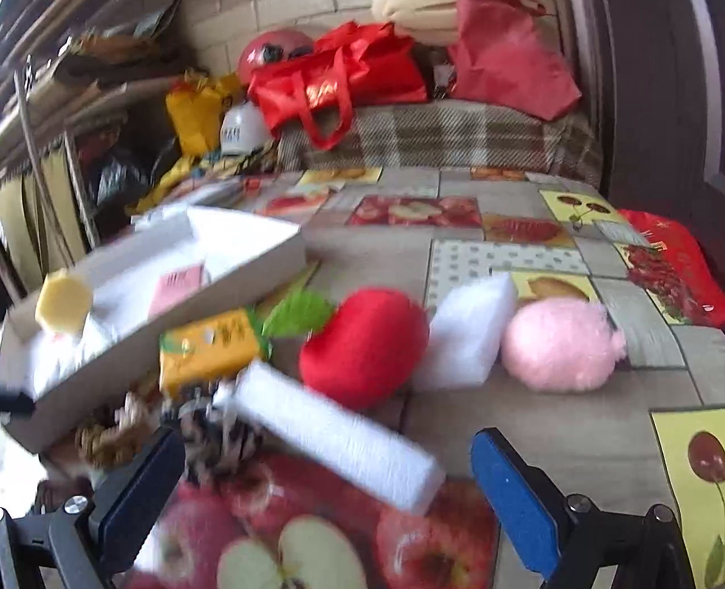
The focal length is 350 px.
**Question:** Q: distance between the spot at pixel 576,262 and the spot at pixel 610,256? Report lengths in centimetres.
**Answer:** 5.5 cm

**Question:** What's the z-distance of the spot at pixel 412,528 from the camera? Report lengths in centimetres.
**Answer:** 12.3 cm

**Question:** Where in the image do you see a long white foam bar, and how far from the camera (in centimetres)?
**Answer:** 331,432, 12.4 cm

